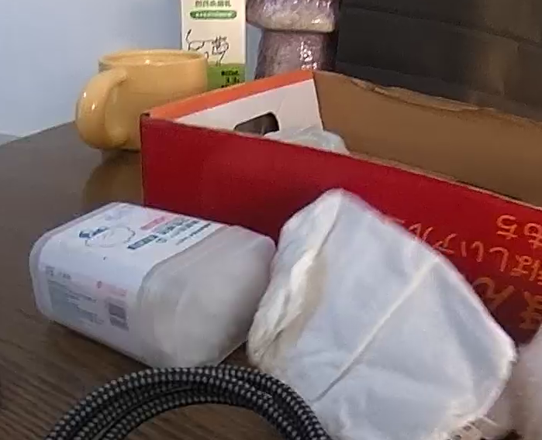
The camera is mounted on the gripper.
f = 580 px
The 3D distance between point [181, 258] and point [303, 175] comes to 7.7 cm.
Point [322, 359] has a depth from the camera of 19.0 cm.
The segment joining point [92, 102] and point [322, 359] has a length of 31.2 cm.
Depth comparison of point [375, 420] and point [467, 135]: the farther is point [467, 135].
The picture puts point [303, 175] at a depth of 25.7 cm.
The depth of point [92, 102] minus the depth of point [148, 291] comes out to 23.0 cm.
